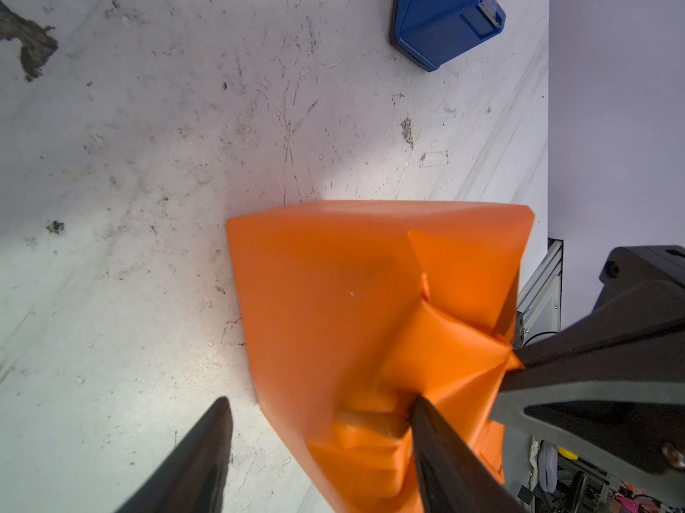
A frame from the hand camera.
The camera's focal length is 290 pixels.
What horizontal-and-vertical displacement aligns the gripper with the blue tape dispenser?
0.094 metres right / 0.129 metres up
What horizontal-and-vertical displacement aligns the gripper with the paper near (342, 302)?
0.008 metres right / 0.028 metres up
